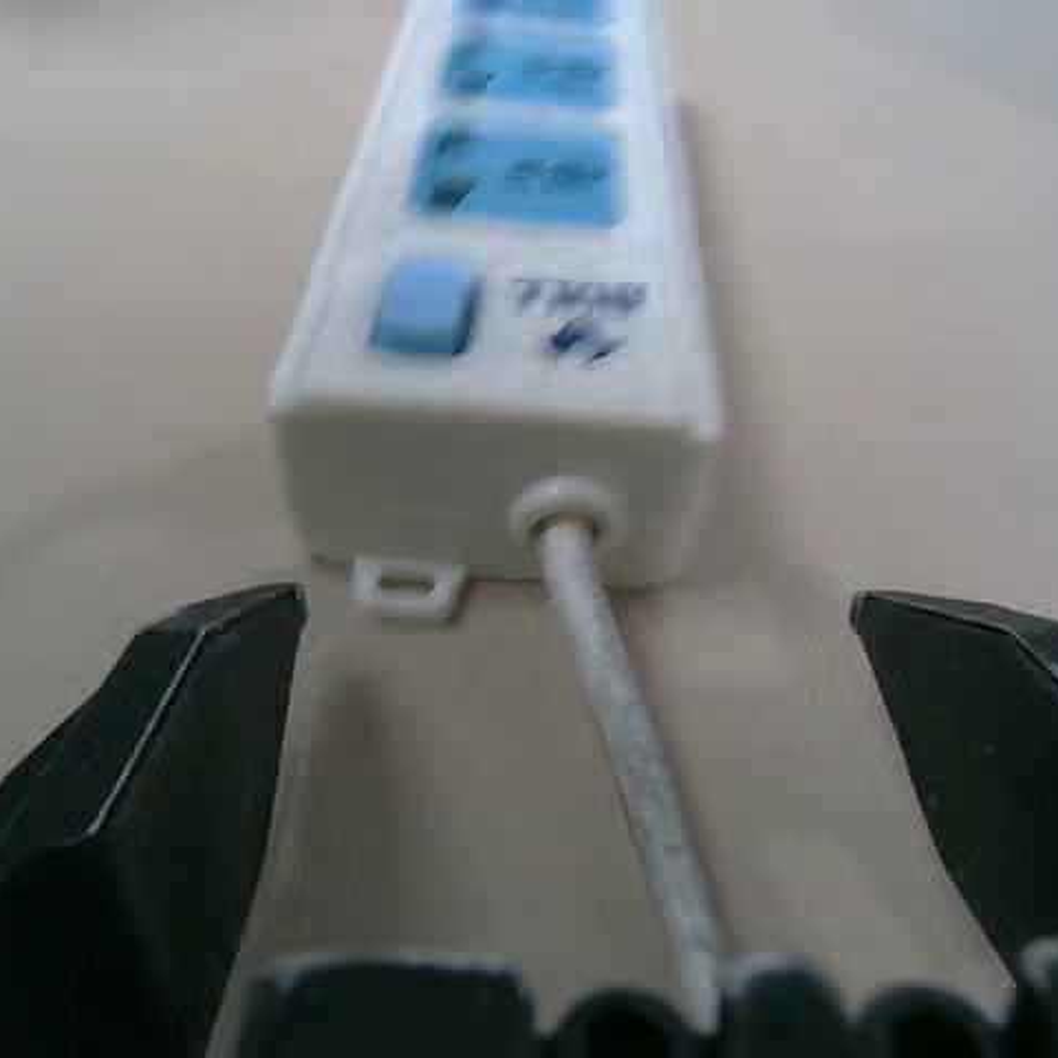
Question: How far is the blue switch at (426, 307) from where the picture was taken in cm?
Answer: The blue switch at (426, 307) sits about 11.1 cm away.

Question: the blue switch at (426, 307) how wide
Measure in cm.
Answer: 1.2 cm wide.

